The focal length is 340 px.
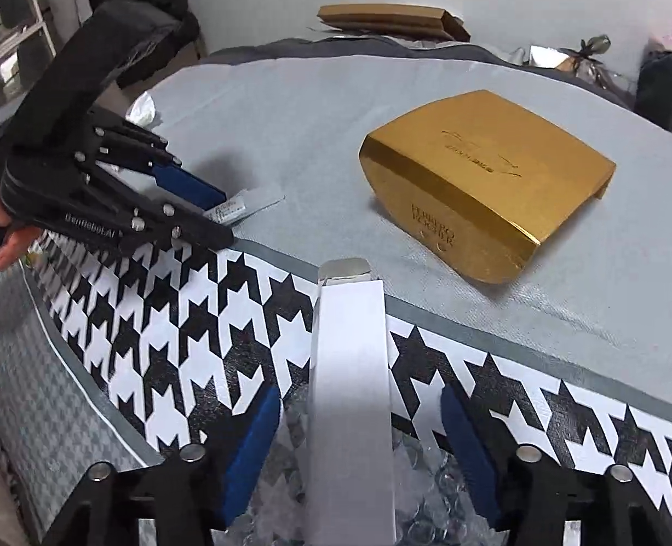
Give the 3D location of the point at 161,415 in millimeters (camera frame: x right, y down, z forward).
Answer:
(-86, 66, 137)

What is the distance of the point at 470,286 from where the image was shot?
6.08 inches

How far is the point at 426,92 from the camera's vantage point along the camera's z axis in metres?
0.26

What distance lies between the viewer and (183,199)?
0.21m

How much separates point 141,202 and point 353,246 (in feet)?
0.38

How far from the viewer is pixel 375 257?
175 mm

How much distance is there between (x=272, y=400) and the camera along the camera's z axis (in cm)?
10.4

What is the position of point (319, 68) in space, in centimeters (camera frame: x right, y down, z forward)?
(-2.3, -23.2, 33.1)

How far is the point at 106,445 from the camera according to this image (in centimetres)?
12.9

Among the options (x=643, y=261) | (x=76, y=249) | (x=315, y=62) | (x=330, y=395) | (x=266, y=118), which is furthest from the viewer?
(x=315, y=62)

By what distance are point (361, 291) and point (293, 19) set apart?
1441mm

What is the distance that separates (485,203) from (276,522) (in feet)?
0.49

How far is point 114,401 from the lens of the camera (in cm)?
14.3

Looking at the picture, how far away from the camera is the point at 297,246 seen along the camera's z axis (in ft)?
0.62

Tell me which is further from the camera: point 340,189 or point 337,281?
point 340,189

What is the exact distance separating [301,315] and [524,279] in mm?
112

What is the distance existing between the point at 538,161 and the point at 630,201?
10.5 centimetres

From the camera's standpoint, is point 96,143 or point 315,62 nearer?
point 96,143

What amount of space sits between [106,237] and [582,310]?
0.23m

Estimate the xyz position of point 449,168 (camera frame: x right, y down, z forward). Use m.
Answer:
(0.047, -0.045, 0.132)

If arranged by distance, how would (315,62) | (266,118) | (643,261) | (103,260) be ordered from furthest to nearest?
(315,62) → (266,118) → (103,260) → (643,261)

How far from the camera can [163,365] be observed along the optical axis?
0.500ft

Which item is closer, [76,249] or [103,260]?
[103,260]
